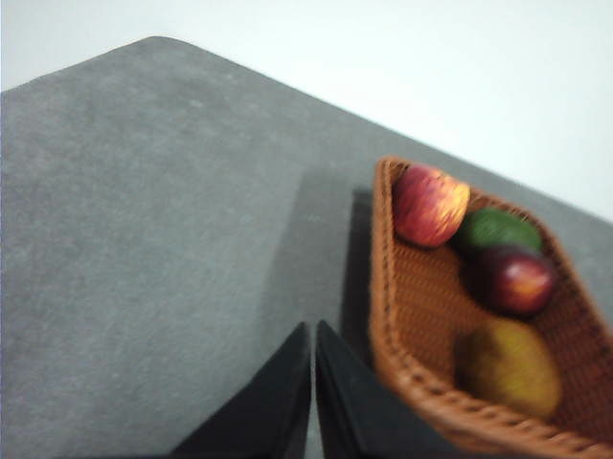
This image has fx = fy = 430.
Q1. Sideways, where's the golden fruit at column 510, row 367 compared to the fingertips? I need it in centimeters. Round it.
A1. right by 12cm

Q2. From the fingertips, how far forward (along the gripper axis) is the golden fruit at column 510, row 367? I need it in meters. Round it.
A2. about 0.11m

